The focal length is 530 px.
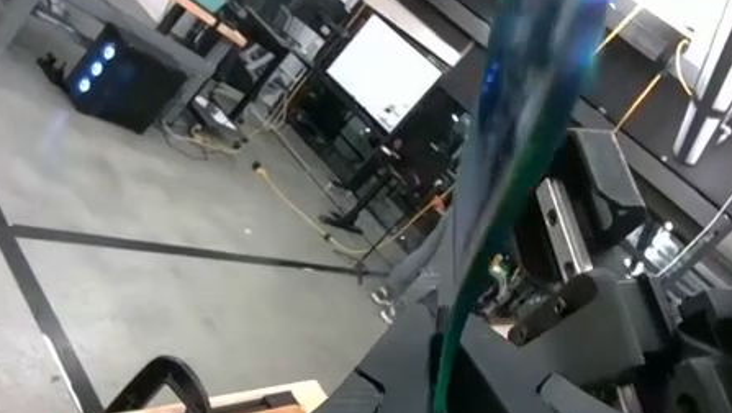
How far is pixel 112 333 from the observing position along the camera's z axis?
6.175 ft

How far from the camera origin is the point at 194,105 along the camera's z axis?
4.141 metres

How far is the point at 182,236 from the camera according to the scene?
277.2 centimetres

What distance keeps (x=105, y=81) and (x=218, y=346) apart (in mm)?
1710

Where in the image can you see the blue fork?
(519, 94)

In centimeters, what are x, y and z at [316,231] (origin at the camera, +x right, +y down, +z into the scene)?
(-39.9, 21.2, 436.7)

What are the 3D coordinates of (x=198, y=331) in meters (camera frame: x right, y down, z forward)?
(-0.706, 0.532, 2.245)

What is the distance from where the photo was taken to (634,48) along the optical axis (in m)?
4.714

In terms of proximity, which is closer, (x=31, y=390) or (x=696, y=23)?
(x=31, y=390)

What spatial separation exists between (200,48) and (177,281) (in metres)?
1.873

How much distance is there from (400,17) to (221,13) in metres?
2.528

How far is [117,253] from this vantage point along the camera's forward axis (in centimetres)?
227.2

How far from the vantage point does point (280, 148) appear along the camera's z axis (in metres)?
5.500

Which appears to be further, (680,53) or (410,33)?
(410,33)

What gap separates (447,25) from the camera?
5353 mm

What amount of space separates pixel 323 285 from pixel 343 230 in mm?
1339

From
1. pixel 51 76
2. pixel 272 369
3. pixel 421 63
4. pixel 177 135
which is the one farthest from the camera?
pixel 421 63

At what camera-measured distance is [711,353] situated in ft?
0.461
